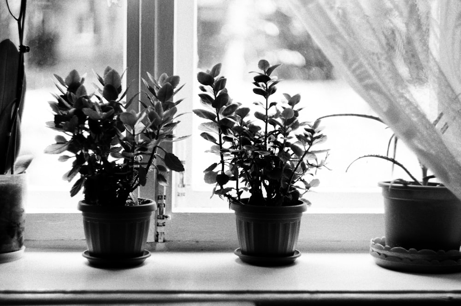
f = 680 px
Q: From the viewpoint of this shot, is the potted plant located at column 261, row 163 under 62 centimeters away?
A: no
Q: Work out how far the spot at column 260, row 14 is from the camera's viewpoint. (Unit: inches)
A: 53.3 inches
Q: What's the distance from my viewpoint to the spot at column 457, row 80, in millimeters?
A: 1161 millimeters
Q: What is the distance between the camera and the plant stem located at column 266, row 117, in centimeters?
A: 120.6 centimeters
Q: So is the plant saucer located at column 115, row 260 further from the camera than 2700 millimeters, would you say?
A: no
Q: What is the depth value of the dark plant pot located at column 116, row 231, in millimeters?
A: 1162 millimeters
